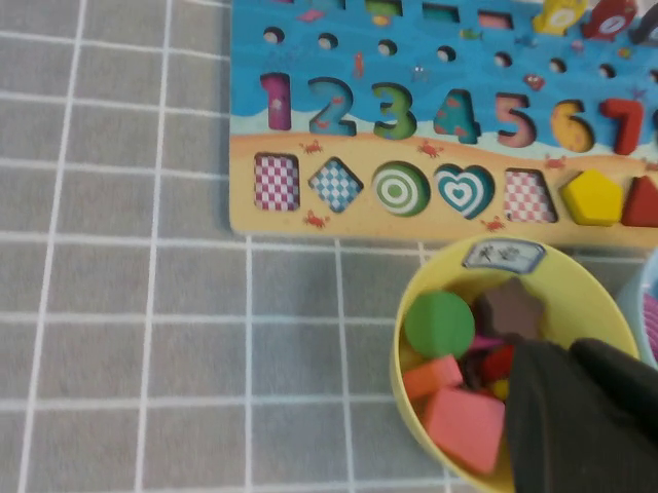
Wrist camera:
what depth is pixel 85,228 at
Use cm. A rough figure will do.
It's roughly 32 cm from the lens.
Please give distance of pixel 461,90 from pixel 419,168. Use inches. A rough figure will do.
They're about 3 in apart.
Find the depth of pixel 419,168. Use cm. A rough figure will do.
Pixel 419,168 sits about 37 cm away.
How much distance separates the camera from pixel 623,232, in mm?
The camera is 385 mm from pixel 623,232.
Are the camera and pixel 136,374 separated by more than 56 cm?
no
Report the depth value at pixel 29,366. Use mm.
291 mm, roughly.
